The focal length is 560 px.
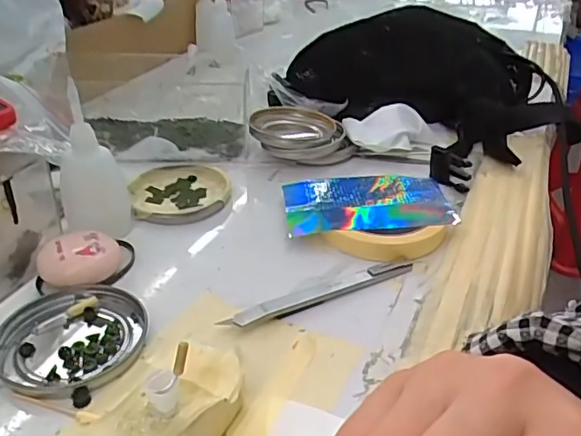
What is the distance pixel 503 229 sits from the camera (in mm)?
408

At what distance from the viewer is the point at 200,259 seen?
1.296 feet

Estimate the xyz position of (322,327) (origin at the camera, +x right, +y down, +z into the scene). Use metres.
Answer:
(0.019, 0.065, 0.333)

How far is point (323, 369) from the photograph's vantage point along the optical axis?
1.012ft

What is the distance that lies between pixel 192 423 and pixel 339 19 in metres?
1.132

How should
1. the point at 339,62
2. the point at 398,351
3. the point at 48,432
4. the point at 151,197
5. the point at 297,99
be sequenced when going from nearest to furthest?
the point at 48,432, the point at 398,351, the point at 151,197, the point at 297,99, the point at 339,62

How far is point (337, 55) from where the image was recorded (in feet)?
2.065

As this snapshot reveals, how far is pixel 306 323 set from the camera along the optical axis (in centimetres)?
33.5

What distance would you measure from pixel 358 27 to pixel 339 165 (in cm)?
18.5

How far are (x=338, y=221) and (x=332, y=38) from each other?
0.301m

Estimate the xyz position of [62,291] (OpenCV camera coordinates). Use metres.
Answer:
(-0.139, 0.045, 0.350)

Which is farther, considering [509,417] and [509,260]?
[509,260]

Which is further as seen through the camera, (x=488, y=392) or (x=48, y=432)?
(x=48, y=432)

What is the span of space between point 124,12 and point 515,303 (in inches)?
22.15

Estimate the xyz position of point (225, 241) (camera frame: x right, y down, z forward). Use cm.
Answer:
(-4.7, 1.7, 40.6)

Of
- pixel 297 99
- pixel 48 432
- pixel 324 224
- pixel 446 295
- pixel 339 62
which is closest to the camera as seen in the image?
pixel 48 432

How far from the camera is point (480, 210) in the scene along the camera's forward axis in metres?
0.428

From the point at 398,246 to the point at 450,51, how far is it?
0.310 meters

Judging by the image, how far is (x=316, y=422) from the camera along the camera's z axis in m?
0.277

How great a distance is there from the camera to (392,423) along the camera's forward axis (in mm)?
152

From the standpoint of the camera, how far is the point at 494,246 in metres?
0.389

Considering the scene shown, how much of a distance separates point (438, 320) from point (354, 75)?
0.378 meters

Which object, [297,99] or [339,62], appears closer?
[297,99]
